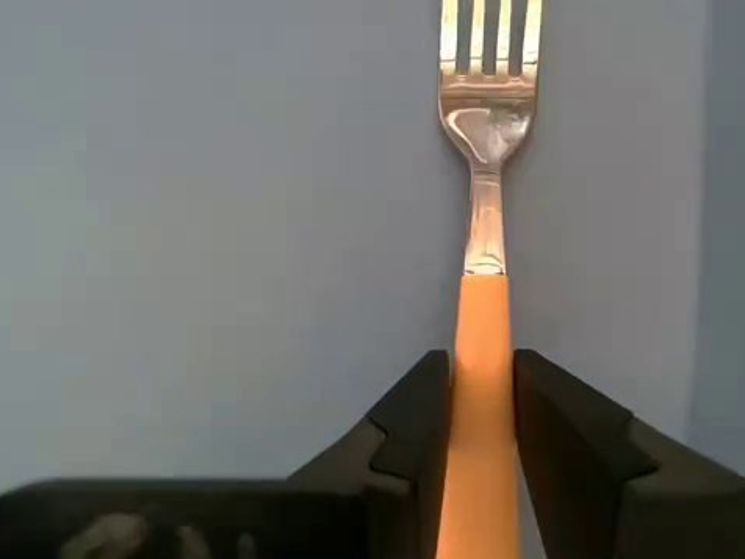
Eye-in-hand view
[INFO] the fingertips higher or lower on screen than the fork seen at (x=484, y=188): Lower.
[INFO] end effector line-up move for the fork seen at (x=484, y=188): 0 mm to the right / 35 mm up.
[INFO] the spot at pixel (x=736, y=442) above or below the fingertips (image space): Below.
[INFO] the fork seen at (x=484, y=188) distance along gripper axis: 16 mm.
